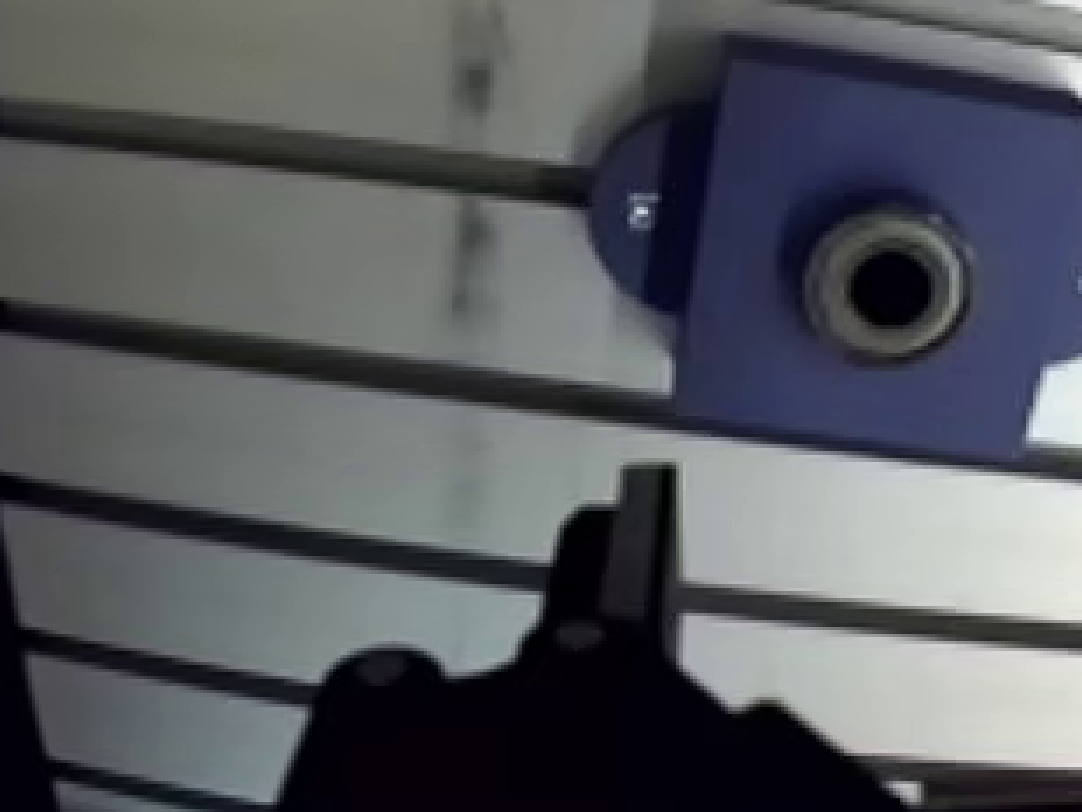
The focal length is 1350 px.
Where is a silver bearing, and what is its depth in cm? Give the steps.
Pixel: (891, 257)
Opposite edges: (803, 287), (968, 287)
Size in pixels = 968 - 803 = 165 px
Real size ≈ 3.2 cm
Depth = focal length · real size / size in pixels = 1350 · 3.2 / 165 = 26.2 cm
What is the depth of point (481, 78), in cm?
27.0
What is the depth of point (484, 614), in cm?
32.8
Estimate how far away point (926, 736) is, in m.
0.35
